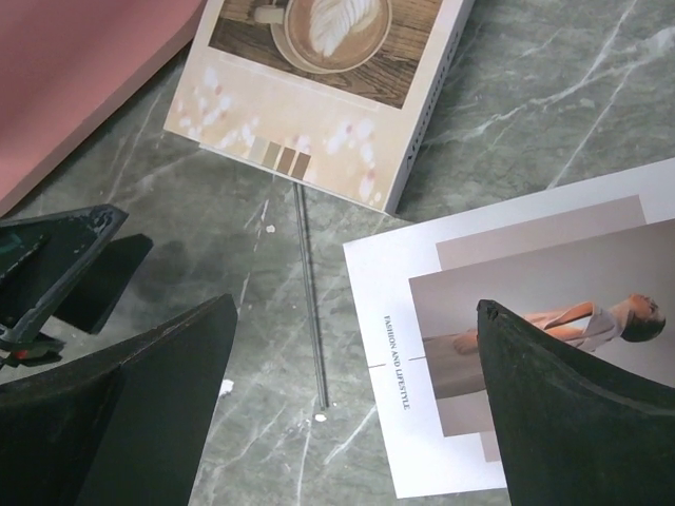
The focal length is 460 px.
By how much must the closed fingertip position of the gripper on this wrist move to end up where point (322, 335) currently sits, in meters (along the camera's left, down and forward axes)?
(0.015, 0.042, 0.183)

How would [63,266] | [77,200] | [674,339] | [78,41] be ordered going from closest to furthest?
[674,339], [63,266], [78,41], [77,200]

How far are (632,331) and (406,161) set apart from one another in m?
0.15

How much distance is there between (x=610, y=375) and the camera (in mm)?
81

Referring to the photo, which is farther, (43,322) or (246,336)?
(246,336)

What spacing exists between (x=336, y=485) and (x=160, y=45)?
34.8 cm

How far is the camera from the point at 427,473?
0.26 meters

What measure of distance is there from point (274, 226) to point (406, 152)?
4.89 inches

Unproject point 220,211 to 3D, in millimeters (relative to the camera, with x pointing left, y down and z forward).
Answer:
(90, -32, 362)

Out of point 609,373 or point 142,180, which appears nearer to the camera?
point 609,373

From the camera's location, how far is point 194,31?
354 millimetres

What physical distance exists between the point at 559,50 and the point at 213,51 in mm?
220

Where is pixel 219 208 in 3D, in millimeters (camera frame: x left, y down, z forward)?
(91, -35, 363)

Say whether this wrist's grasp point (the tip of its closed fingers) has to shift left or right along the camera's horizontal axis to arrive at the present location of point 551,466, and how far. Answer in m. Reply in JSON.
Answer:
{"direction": "right", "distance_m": 0.036}

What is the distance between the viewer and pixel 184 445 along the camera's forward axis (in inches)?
4.52

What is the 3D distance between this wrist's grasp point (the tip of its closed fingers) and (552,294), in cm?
14.5

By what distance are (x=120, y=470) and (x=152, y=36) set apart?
1.150 feet

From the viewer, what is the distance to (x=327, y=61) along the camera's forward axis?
27.7 cm

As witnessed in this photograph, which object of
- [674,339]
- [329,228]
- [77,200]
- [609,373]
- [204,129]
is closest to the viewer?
[609,373]

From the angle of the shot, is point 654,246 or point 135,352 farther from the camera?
point 654,246

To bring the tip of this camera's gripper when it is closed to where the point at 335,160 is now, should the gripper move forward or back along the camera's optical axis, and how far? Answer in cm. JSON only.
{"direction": "forward", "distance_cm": 12.6}

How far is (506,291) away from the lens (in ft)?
0.82

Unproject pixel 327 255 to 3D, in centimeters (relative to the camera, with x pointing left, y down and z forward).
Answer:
(0.7, 0.2, 33.2)

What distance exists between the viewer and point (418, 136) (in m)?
0.28

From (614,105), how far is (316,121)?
18.4 centimetres

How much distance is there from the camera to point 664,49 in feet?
0.85

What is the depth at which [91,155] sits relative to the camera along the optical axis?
40.7cm
